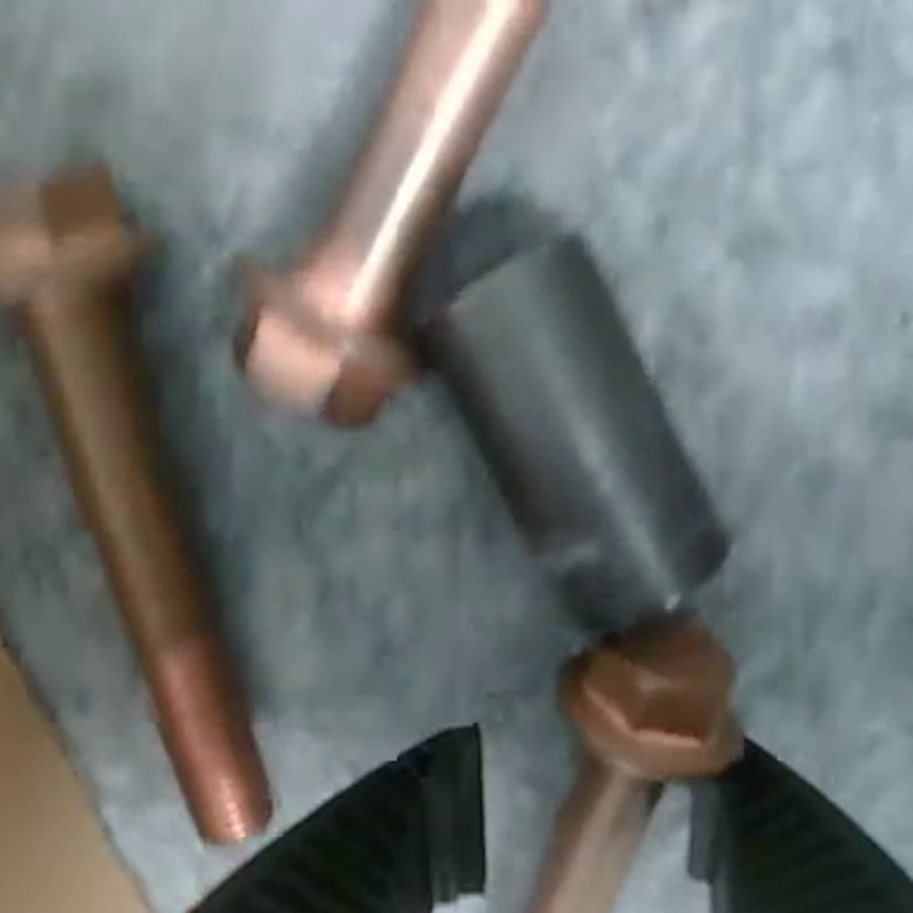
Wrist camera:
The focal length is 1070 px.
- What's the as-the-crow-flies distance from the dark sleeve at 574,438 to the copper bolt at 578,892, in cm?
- My estimate is 5.5 cm.
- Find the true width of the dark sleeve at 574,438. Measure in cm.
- Close to 1.7 cm.
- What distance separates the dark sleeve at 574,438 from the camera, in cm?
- Approximately 9.6 cm.
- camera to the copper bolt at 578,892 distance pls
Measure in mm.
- That's 123 mm.
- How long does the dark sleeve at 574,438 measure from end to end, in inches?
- Somewhere around 1.4 in.
